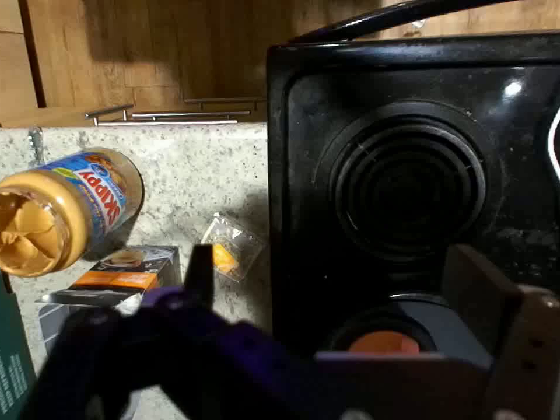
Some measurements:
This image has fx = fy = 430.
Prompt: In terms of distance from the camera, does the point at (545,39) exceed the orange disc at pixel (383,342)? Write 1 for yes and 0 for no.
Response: 1

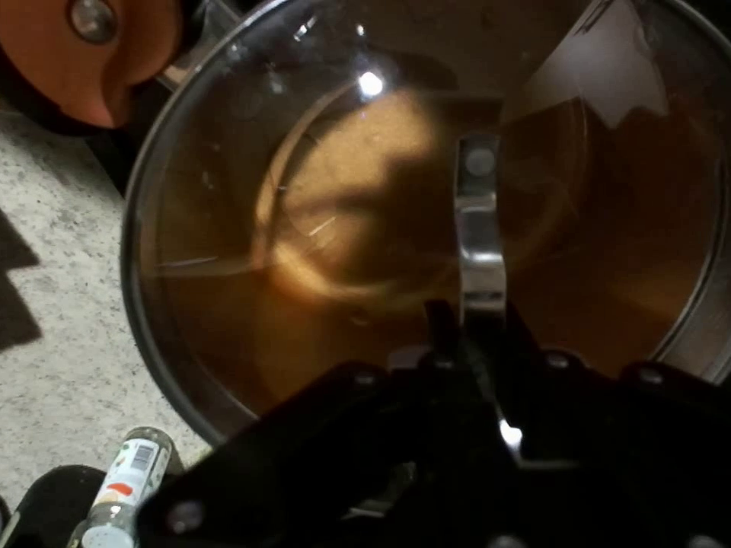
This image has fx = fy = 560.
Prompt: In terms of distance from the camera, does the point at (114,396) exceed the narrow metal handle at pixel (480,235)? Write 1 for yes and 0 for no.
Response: 1

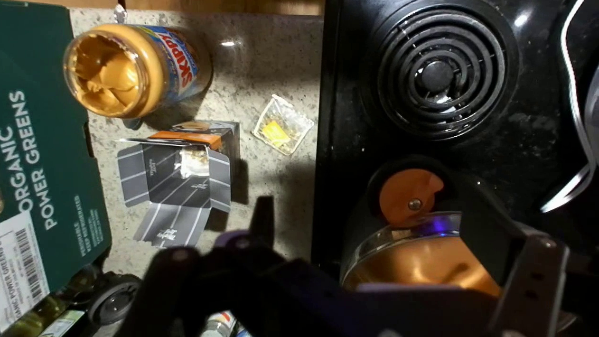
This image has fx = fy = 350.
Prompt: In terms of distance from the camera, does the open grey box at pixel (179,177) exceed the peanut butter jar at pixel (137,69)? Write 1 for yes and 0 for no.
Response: 1

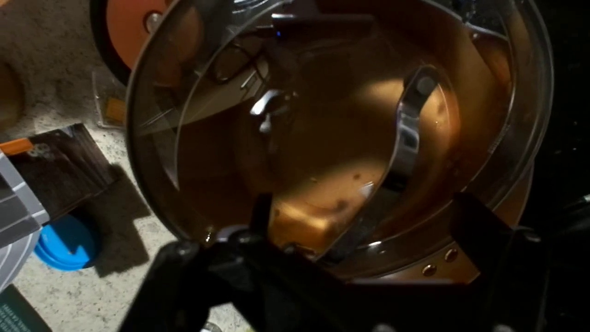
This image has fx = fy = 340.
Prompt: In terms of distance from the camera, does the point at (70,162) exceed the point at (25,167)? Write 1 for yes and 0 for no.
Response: 1

